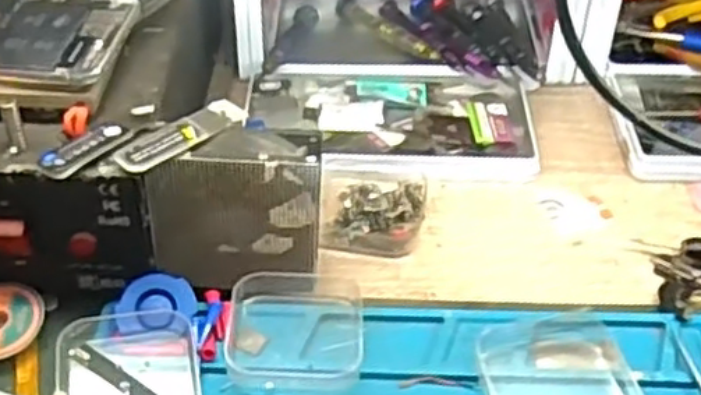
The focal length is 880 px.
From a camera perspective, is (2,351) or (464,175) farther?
(464,175)

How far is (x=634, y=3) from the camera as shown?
642 millimetres

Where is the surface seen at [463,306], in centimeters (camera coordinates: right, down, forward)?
(5.5, 5.4, 43.9)

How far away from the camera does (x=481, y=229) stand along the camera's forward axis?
1.601 ft

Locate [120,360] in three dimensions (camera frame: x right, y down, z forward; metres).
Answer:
(-0.106, 0.075, 0.394)

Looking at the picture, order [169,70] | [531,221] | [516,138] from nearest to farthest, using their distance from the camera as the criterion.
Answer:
[169,70] → [531,221] → [516,138]

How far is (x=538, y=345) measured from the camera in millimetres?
418

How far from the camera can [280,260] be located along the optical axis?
43.0 centimetres

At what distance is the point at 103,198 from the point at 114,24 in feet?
0.29

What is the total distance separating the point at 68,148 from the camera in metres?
0.38

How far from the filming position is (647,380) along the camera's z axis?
402 mm

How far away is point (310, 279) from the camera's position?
0.43 metres

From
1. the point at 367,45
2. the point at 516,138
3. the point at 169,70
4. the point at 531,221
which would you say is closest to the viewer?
the point at 169,70

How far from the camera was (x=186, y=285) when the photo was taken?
41.7 centimetres

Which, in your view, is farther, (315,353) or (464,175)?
(464,175)

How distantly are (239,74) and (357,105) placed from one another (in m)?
0.08

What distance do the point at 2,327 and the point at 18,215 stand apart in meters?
0.06

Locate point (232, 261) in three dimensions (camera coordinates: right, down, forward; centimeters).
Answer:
(-5.8, 3.1, 42.4)

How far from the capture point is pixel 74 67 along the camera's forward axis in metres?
0.39

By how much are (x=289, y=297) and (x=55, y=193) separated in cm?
12.5

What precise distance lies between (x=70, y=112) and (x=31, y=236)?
61 mm

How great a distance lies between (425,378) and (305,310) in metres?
0.07
